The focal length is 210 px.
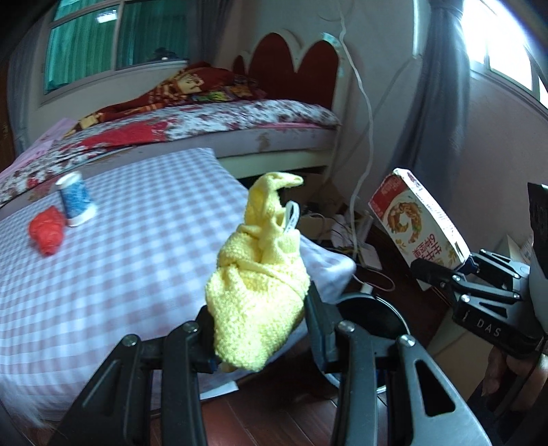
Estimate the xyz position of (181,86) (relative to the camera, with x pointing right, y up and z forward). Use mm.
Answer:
(-593, 1011, 1087)

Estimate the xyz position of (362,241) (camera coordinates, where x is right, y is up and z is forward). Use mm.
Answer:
(439, -34, 906)

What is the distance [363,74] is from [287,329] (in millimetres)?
1114

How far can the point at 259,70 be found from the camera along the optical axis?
1.262 metres

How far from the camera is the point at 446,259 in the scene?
12.4 cm

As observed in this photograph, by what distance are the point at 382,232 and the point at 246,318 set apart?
103.5 centimetres

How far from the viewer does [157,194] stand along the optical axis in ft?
1.137

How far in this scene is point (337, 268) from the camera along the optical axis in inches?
9.56

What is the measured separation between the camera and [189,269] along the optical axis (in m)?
0.220

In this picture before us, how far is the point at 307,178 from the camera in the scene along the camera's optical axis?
1054 mm

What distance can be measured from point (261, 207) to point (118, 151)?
0.633 m

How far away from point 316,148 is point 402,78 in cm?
55.7

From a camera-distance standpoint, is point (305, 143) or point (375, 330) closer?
point (375, 330)

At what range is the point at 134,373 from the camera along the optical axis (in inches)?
1.91

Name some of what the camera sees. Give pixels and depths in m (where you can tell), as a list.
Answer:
- blue-and-white paper cup [75, 198]
- checked tablecloth [144, 261]: 0.223 m
- crumpled red bag [46, 231]

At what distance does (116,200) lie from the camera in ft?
1.079

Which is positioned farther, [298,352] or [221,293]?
[298,352]

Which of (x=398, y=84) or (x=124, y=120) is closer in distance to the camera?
(x=398, y=84)
